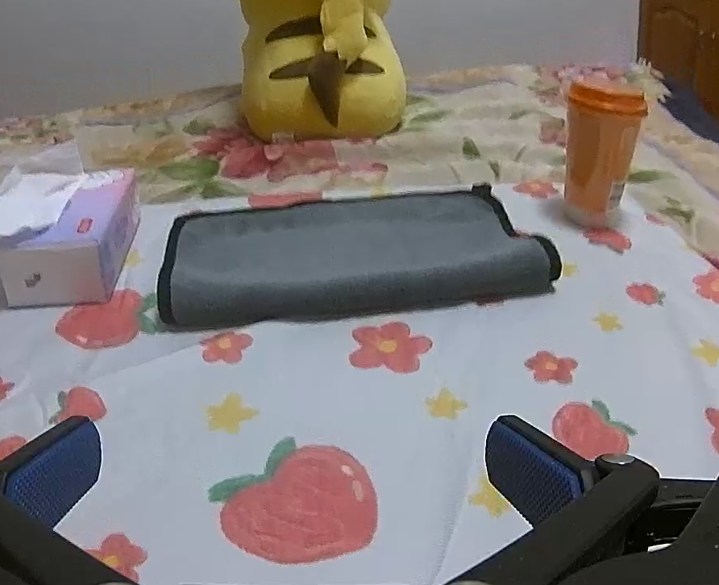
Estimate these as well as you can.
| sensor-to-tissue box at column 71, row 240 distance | 41 cm |
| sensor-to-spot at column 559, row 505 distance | 11 cm |
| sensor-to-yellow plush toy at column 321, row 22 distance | 73 cm |
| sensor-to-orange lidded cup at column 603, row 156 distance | 52 cm |
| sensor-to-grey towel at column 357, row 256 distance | 47 cm |
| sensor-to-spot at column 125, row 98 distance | 169 cm |
